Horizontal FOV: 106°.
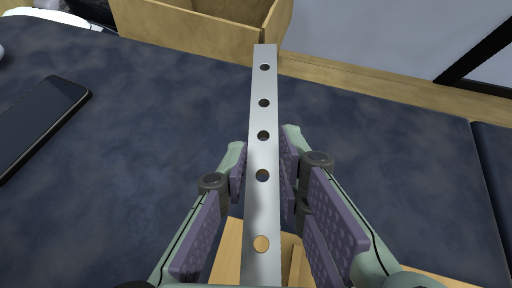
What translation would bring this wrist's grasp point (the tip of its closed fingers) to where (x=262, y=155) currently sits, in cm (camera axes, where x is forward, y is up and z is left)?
(1.7, 0.5, 0.0)

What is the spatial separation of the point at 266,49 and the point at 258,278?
0.647 feet

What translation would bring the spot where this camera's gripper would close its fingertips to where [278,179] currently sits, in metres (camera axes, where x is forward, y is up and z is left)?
(0.008, -0.012, -0.011)

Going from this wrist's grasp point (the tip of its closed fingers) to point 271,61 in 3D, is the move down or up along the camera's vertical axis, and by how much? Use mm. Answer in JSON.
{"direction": "up", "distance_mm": 96}

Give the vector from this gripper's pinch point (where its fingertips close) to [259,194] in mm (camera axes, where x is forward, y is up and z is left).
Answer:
(4, -21, 2)

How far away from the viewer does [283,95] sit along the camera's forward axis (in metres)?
0.32

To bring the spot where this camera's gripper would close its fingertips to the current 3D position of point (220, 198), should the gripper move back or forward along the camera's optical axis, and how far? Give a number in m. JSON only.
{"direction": "back", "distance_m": 0.036}

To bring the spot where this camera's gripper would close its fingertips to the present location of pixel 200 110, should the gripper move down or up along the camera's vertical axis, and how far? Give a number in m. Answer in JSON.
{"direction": "up", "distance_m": 0.066}

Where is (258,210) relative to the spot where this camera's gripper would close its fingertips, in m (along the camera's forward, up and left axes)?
(-0.001, -0.031, 0.003)

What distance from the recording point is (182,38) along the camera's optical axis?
0.75m

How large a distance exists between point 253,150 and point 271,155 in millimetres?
14

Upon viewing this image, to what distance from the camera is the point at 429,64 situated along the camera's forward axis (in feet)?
4.17

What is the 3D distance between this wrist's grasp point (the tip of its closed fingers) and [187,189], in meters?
0.16

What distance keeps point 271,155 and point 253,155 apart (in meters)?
0.01

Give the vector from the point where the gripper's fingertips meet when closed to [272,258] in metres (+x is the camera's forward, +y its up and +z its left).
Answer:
(-0.014, -0.055, -0.005)

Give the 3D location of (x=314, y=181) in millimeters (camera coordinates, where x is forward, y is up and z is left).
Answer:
(78, -15, -24)

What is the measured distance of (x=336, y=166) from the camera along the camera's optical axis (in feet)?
0.90

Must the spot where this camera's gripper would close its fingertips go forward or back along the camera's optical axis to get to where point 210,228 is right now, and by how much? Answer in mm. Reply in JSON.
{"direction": "back", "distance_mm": 51}

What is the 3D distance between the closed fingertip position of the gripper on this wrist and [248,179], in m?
0.02

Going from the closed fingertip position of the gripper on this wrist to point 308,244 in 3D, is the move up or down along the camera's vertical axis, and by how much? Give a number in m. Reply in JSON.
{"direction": "down", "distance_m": 0.031}
